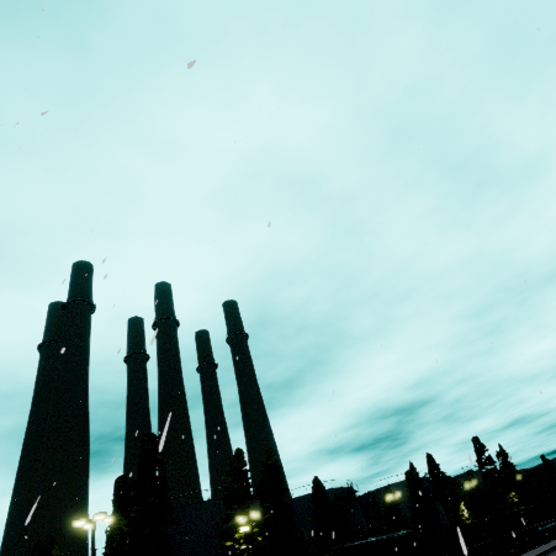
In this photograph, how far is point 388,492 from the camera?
203ft

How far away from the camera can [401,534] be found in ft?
130

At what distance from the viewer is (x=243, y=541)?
39.0 metres

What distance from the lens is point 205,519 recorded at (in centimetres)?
4390

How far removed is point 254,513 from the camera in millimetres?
38571

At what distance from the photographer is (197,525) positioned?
142ft
